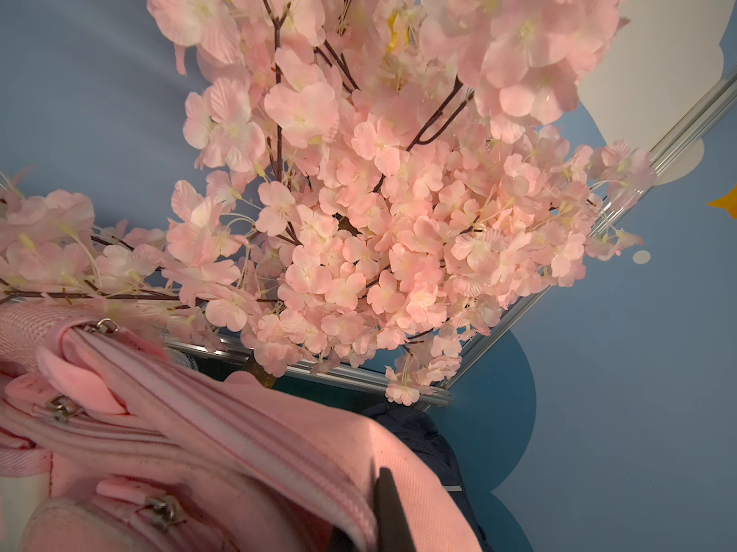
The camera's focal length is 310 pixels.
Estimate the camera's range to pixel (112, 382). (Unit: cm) 11.7
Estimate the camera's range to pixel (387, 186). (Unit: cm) 26.0
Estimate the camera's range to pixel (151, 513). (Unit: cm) 12.0
